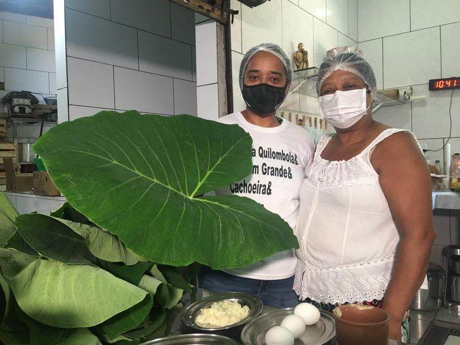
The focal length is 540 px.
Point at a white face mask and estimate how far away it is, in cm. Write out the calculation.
Location: (343, 107)
Opposite edges: (319, 113), (365, 102)
Apparent span = √((365 − 319)² + (113 − 102)²) = 47 px
Real span ≈ 15.0 cm
Depth = focal length × real span / apparent span = 540 × 15.0 / 47 = 172.3 cm
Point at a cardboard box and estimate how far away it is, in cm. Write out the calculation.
Location: (16, 178)
Opposite edges: (3, 158), (28, 191)
Apparent span = √((28 − 3)² + (191 − 158)²) = 41 px
Real span ≈ 23.8 cm
Depth = focal length × real span / apparent span = 540 × 23.8 / 41 = 313.5 cm
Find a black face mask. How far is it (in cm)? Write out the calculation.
Location: (263, 98)
Opposite edges: (243, 97), (283, 99)
Apparent span = √((283 − 243)² + (99 − 97)²) = 40 px
Real span ≈ 13.8 cm
Depth = focal length × real span / apparent span = 540 × 13.8 / 40 = 186.3 cm
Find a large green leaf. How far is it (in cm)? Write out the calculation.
Location: (163, 186)
Opposite edges: (43, 136), (297, 244)
Apparent span = √((297 − 43)² + (244 − 136)²) = 276 px
Real span ≈ 64.7 cm
Depth = focal length × real span / apparent span = 540 × 64.7 / 276 = 126.6 cm
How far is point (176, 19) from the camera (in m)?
3.196
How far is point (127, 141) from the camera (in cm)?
129.0
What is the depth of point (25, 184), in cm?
312.1
